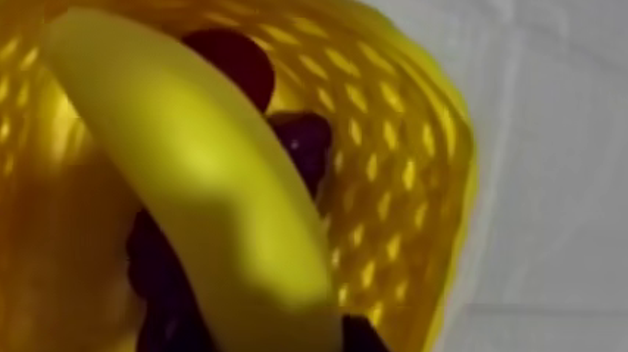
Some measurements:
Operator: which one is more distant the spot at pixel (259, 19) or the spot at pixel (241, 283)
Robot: spot at pixel (259, 19)
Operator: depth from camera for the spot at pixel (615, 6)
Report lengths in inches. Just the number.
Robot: 13
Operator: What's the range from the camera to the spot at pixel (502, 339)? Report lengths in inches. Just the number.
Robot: 13
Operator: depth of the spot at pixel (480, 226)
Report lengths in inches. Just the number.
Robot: 13
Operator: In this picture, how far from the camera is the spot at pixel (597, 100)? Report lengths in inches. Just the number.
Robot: 13
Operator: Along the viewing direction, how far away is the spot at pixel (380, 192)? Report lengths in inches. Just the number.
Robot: 9
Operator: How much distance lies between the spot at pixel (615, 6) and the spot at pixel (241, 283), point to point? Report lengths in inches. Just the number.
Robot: 14
